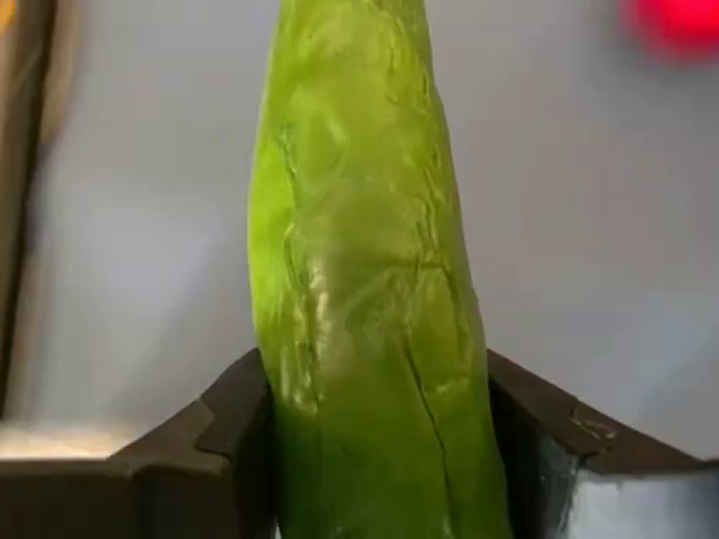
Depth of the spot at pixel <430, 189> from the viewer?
3.0 in
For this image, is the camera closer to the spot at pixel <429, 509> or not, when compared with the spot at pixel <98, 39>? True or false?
true
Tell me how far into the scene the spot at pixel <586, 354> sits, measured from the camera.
8.8 in
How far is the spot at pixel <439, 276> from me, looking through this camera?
2.9 in
